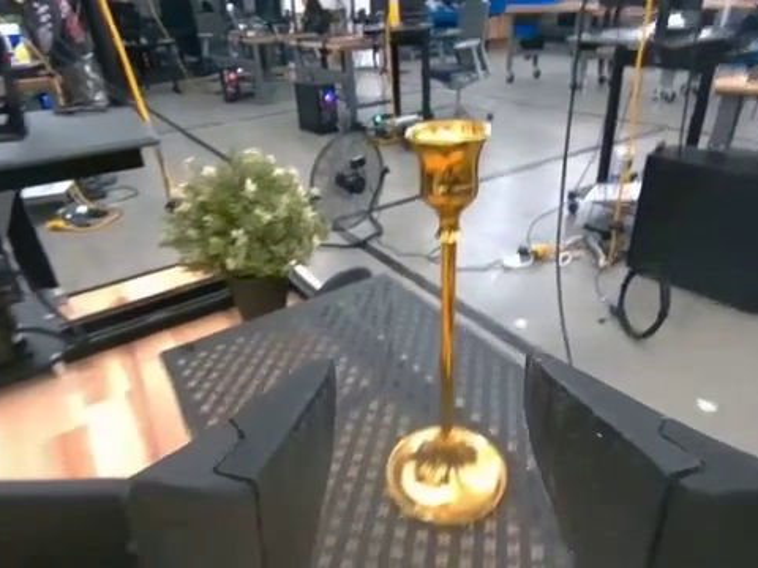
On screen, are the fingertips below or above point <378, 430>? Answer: In the shot, the fingertips are above point <378, 430>.
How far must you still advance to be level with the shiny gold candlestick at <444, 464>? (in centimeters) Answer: Close to 13.1 centimeters.
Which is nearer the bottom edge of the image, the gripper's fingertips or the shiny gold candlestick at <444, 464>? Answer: The shiny gold candlestick at <444, 464> is nearer the bottom of the image than the gripper's fingertips.
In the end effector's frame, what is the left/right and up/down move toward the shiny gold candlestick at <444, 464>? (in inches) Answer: You'd move 0.8 inches right and 5.2 inches down.
